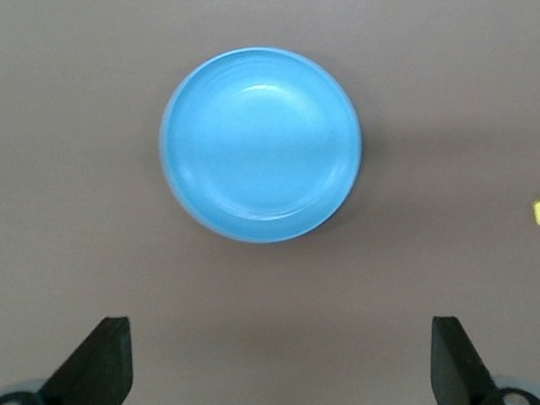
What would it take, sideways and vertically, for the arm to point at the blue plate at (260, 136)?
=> Roughly 4.7 centimeters left and 2.9 centimeters up.
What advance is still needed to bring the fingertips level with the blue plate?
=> Close to 36.5 centimeters.
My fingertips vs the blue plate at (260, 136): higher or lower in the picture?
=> The fingertips are lower in the picture.
